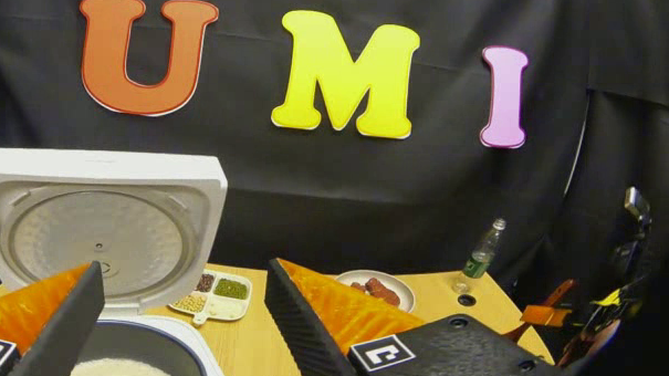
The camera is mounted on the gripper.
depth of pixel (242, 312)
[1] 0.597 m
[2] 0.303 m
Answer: [1]
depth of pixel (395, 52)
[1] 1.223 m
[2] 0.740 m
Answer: [2]
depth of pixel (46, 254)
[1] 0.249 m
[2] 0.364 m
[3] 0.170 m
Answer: [1]
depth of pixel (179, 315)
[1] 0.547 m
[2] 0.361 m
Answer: [1]
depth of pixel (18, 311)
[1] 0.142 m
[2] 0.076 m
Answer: [2]
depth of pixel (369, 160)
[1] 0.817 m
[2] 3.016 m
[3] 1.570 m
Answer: [1]
